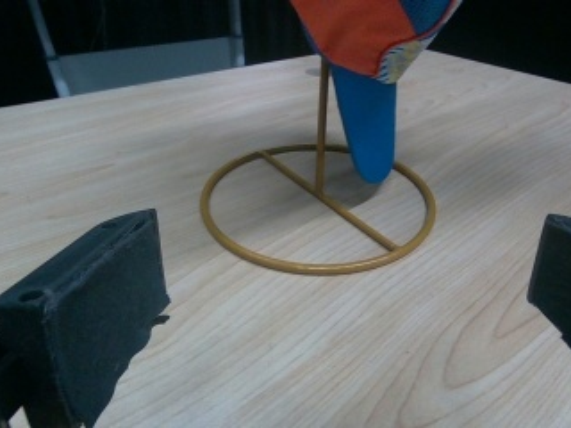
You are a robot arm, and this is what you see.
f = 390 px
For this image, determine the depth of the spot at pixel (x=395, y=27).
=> about 184 mm
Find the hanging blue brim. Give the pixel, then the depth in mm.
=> (x=368, y=125), 225 mm
